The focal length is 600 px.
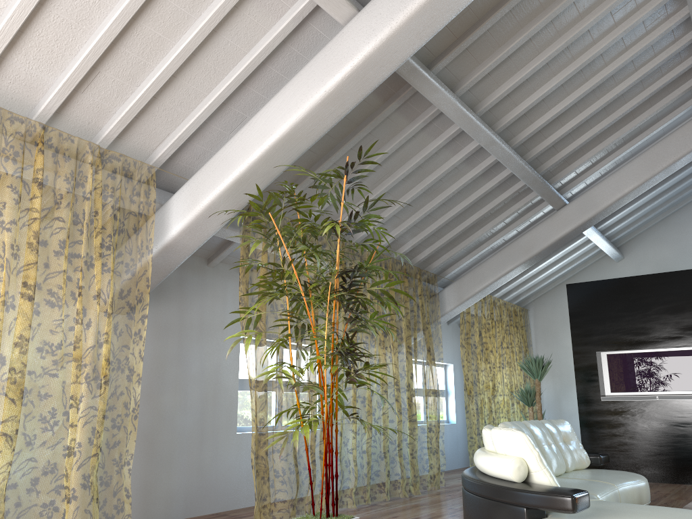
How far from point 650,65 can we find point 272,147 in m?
4.05

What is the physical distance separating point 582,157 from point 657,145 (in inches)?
30.4

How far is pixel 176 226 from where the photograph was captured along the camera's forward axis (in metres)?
4.26

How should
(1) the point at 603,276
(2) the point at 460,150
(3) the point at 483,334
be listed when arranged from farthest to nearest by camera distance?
(3) the point at 483,334 > (1) the point at 603,276 > (2) the point at 460,150

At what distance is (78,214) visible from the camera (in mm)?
9511

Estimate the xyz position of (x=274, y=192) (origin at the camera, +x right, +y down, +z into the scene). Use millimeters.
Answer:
(-424, -392, 3529)

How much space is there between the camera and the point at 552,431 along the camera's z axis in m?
4.91

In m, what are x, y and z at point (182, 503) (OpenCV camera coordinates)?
(-1.38, 2.07, 5.08)

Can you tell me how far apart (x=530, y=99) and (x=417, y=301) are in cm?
694

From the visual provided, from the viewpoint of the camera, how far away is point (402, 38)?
139 inches

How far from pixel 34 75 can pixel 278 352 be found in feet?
7.36

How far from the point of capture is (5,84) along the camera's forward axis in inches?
137

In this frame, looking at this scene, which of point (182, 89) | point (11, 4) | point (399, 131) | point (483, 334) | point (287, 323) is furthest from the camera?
point (483, 334)

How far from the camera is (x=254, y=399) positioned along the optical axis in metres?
11.1

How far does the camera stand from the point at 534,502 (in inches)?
111

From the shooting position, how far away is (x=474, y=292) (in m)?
7.56

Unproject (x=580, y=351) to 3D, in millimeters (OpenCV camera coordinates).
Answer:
(3211, 1252, 8196)

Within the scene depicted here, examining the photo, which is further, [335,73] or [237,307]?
[237,307]

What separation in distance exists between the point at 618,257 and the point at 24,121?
9.62 meters

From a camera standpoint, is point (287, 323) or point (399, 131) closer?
point (399, 131)

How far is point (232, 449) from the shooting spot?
5620 millimetres

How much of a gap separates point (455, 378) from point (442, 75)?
237 inches

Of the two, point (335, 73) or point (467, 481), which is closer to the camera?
point (467, 481)
